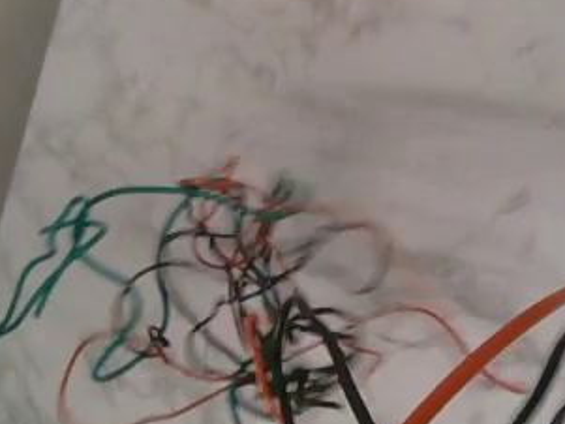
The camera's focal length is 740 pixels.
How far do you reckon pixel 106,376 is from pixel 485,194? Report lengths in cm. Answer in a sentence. Between pixel 106,376 and pixel 485,194, the distance is 29.5 centimetres.
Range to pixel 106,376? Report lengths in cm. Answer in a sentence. Pixel 106,376 is at a depth of 50.1 centimetres.
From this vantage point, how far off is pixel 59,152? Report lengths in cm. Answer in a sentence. The camera sees pixel 59,152 at a depth of 59.9 centimetres.
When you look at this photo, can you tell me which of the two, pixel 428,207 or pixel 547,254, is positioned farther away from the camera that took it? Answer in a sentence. Of pixel 428,207 and pixel 547,254, the more remote from the camera is pixel 428,207.
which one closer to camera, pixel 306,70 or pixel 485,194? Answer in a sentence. In the depth comparison of pixel 306,70 and pixel 485,194, the closer one is pixel 485,194.
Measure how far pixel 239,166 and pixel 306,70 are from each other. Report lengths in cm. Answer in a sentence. As the crow flies, pixel 239,166 to pixel 306,70 is 7.1 centimetres.
